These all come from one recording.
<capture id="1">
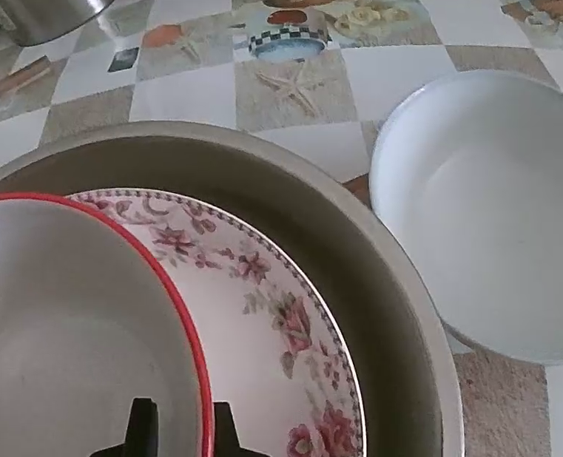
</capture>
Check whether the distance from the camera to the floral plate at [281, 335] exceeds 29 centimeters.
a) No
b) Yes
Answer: a) No
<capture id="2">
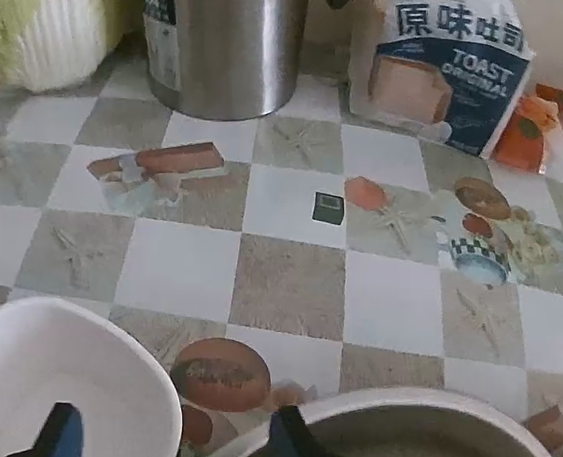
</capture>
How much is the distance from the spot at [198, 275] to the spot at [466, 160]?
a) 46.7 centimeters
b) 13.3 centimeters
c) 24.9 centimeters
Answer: c) 24.9 centimeters
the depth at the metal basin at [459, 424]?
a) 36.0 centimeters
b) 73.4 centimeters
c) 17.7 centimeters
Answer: c) 17.7 centimeters
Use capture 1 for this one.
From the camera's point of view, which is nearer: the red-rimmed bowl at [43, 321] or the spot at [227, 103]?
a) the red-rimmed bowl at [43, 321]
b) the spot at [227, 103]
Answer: a) the red-rimmed bowl at [43, 321]
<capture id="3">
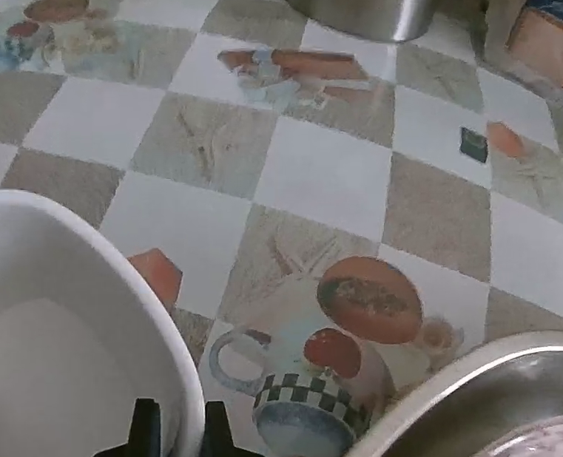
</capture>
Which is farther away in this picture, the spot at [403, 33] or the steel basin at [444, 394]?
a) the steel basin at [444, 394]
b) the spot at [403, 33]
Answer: b) the spot at [403, 33]
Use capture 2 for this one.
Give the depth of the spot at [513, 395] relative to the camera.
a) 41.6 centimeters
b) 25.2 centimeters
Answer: b) 25.2 centimeters
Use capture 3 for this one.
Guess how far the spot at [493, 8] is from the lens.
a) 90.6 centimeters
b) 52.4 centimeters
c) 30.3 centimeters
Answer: c) 30.3 centimeters
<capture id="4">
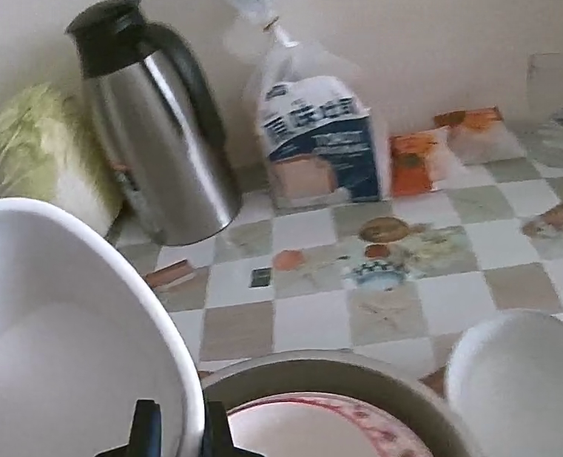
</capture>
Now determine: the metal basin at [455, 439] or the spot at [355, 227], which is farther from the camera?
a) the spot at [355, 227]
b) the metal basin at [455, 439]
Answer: a) the spot at [355, 227]
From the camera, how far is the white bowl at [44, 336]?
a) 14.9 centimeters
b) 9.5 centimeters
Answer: a) 14.9 centimeters
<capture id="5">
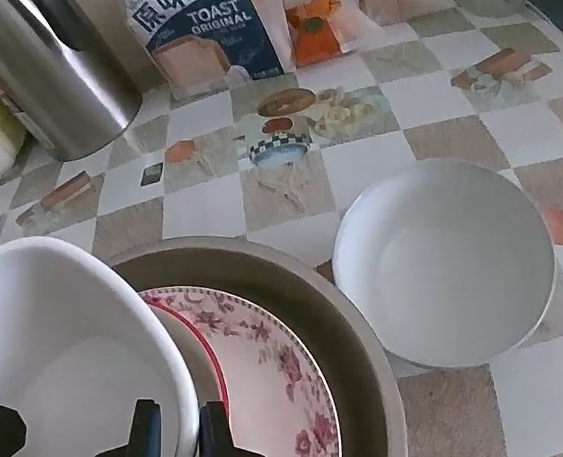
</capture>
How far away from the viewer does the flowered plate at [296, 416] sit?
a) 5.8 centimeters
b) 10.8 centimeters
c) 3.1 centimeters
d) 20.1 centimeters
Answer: d) 20.1 centimeters
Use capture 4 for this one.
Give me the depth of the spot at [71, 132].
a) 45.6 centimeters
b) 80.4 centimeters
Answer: a) 45.6 centimeters
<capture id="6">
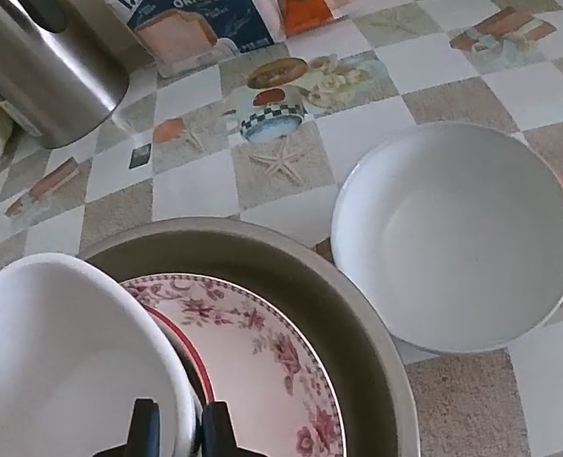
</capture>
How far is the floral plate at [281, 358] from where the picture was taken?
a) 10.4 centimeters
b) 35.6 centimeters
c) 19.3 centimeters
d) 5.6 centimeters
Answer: c) 19.3 centimeters
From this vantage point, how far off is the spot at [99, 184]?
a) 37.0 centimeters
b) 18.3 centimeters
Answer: a) 37.0 centimeters
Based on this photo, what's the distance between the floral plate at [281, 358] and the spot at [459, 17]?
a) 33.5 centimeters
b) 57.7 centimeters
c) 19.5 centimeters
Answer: a) 33.5 centimeters
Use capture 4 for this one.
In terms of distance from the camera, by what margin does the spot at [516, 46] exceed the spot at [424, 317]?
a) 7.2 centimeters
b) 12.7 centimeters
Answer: b) 12.7 centimeters
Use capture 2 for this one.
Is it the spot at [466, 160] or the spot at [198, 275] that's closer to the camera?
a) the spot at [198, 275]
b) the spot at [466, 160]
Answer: a) the spot at [198, 275]
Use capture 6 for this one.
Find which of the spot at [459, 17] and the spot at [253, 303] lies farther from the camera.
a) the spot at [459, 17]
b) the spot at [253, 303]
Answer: a) the spot at [459, 17]
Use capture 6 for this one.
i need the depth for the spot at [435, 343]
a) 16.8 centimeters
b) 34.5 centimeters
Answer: a) 16.8 centimeters
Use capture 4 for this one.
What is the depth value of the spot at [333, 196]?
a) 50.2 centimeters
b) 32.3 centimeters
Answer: a) 50.2 centimeters
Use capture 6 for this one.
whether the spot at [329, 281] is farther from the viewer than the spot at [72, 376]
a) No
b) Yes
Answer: b) Yes
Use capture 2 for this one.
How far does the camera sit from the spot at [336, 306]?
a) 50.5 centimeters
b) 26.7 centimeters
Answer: b) 26.7 centimeters
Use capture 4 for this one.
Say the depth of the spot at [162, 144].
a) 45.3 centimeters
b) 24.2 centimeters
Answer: a) 45.3 centimeters
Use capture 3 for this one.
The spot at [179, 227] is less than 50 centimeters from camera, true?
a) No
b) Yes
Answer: b) Yes
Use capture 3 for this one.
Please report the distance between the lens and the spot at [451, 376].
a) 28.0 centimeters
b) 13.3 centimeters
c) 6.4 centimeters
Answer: b) 13.3 centimeters
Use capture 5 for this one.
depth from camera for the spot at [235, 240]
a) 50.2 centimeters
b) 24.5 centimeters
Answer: b) 24.5 centimeters
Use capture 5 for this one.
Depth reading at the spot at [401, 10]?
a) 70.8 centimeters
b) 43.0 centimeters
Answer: b) 43.0 centimeters
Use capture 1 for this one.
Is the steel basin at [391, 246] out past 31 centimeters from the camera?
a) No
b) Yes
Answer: a) No
